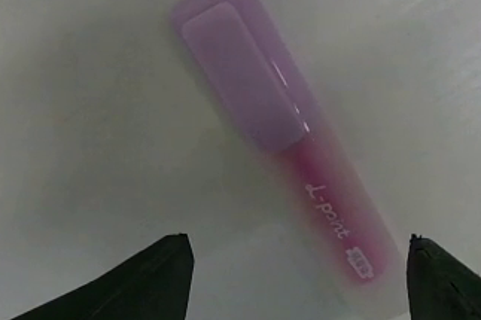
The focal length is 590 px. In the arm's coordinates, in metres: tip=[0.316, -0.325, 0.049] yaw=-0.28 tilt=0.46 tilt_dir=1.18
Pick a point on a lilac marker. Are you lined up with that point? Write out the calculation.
Lilac marker: pixel (286, 152)
Where the gripper would land: (292, 205)
Offset right in the image: about -0.001 m
Offset up in the image: about 0.018 m
Image right, in the arm's axes = (cos(yaw), sin(yaw)) = (cos(-0.28), sin(-0.28)) = (0.961, -0.276)
Image up, in the arm's axes = (-sin(yaw), cos(yaw)) = (0.276, 0.961)
Move = offset right * image right + offset up * image up = -0.001 * (0.961, -0.276) + 0.018 * (0.276, 0.961) = (0.004, 0.018) m
New position = tip + move = (0.316, -0.325) + (0.004, 0.018) = (0.320, -0.307) m
Length of the move = sqrt(0.004^2 + 0.018^2) = 0.018 m
Lined up (within 0.02 m)? 0.018 < 0.02, so yes
